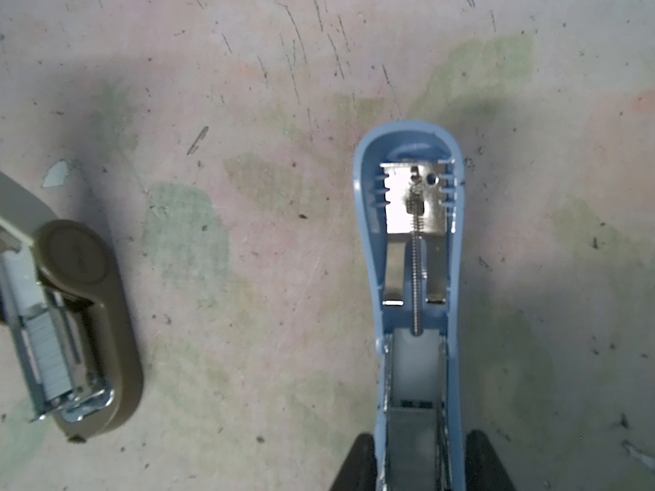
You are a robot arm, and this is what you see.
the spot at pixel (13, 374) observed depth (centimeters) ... 17.3
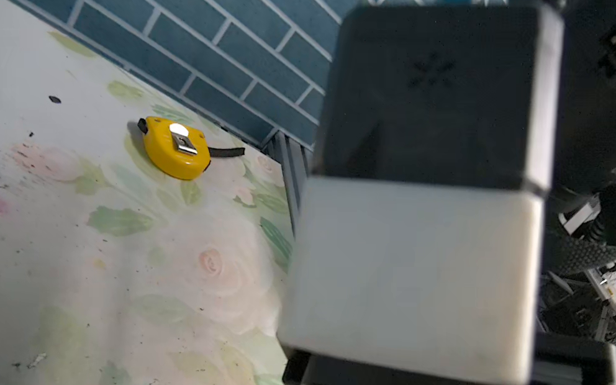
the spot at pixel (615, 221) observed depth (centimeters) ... 11.8
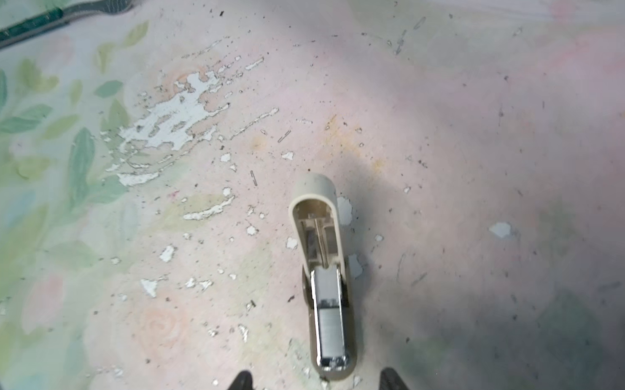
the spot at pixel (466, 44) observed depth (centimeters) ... 21.7
